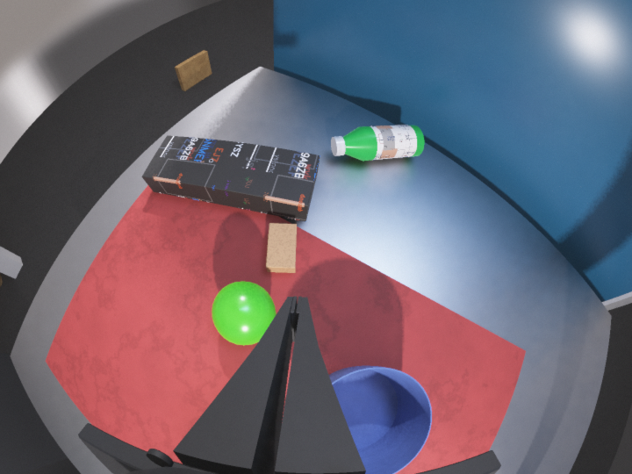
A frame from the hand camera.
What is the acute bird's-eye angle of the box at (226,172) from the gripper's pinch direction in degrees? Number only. 11
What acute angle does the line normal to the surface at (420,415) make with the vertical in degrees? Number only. 86
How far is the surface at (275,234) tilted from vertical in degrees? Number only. 90
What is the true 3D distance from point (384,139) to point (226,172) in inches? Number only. 9
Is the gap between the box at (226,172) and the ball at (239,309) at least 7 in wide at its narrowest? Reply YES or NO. NO
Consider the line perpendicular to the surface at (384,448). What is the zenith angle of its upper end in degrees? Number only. 83
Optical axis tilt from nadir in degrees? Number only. 23
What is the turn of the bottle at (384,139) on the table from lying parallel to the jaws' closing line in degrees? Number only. 14
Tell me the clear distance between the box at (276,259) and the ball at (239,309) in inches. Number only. 1
